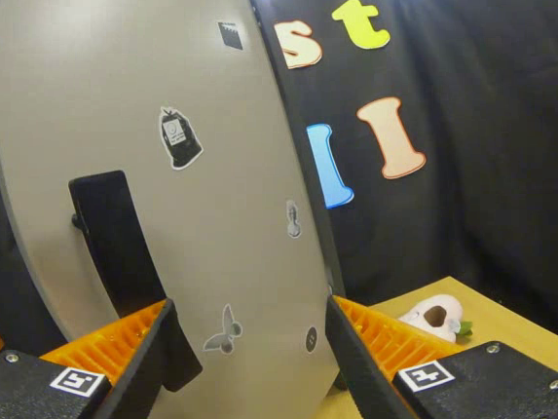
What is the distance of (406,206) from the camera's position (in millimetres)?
928

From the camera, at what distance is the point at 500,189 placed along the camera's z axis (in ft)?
2.614

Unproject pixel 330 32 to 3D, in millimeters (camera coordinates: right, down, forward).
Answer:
(210, -723, 955)

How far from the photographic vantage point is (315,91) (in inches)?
37.52

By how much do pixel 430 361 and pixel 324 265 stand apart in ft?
1.156

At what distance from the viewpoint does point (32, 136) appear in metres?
0.106

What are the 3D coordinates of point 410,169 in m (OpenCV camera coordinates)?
(0.428, -0.133, 0.932)

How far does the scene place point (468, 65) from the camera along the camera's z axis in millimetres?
763

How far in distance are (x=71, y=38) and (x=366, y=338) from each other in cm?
22.7

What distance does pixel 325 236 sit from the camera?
0.431m

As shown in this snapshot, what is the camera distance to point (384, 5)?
93.0 centimetres

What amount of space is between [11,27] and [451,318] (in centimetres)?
75.9

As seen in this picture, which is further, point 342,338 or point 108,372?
point 342,338

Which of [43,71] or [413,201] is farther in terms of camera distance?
[413,201]

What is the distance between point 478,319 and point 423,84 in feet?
2.869

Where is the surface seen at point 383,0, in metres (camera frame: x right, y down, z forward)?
(0.460, -0.925, 0.929)

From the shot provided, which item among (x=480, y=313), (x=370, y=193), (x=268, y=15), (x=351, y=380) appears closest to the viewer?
(x=351, y=380)

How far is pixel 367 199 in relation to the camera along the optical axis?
0.924 m

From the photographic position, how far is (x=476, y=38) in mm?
690

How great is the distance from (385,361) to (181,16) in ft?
1.023

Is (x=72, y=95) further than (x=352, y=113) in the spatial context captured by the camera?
No

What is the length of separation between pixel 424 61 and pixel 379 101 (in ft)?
0.899

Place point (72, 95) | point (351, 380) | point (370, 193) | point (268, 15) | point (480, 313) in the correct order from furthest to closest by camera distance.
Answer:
point (370, 193)
point (480, 313)
point (268, 15)
point (72, 95)
point (351, 380)
